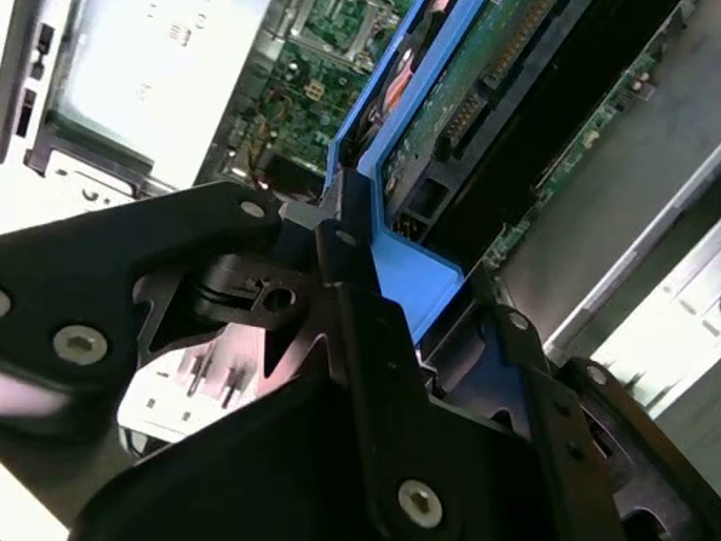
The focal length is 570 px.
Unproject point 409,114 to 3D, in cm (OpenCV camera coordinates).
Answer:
(1.3, -4.1, 14.8)

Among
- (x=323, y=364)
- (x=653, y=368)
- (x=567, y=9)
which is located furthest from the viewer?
(x=653, y=368)

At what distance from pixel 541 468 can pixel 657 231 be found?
0.894 feet

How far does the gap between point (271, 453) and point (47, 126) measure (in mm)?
277

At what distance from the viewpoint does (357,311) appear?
0.09 meters

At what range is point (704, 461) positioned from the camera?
190.2 centimetres

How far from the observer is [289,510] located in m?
0.06

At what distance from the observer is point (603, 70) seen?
0.376 ft

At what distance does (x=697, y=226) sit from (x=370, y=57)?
24.0cm

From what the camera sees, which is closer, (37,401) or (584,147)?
(37,401)

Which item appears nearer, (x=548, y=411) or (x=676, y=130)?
(x=548, y=411)

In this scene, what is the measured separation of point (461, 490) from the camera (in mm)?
77

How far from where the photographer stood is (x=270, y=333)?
112mm

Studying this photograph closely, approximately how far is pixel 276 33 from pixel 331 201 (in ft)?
0.95

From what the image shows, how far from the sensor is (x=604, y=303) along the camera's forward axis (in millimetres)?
333

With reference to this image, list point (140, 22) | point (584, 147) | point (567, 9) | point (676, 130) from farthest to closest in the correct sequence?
point (584, 147) > point (676, 130) > point (140, 22) > point (567, 9)

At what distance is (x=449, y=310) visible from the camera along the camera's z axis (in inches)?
5.36

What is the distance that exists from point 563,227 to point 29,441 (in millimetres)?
414

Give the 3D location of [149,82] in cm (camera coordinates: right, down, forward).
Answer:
(-10.5, -9.4, 27.9)

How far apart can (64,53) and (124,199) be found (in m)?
0.07

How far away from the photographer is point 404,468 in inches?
2.69

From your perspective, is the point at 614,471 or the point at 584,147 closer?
the point at 614,471

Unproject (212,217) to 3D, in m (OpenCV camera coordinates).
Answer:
(-0.026, -0.009, 0.100)
